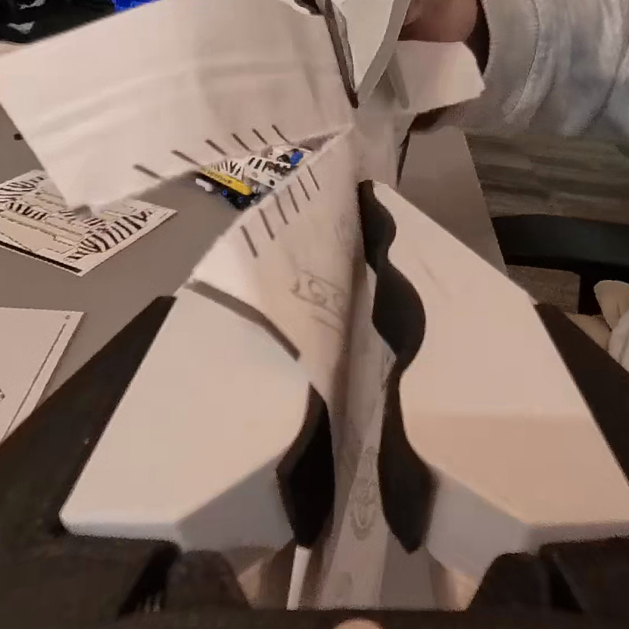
depth to the surface at (418, 238): 109 millimeters
depth at the surface at (312, 509): 77 millimeters
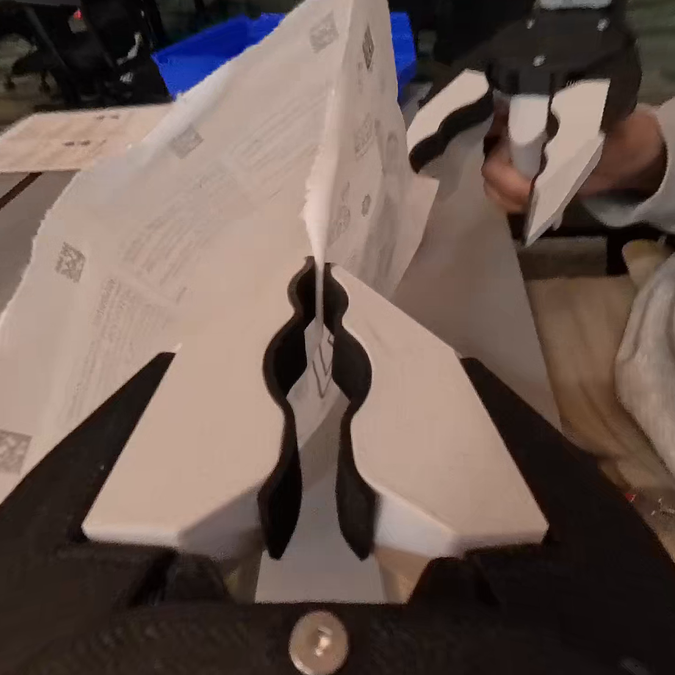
depth to the surface at (41, 173): 641 millimeters
depth at the surface at (46, 111): 2951 millimeters
